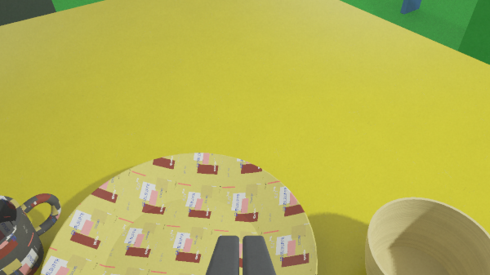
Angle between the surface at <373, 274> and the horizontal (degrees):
82 degrees
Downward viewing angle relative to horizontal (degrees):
42 degrees
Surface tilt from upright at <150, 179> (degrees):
62 degrees
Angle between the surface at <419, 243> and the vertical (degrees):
16 degrees
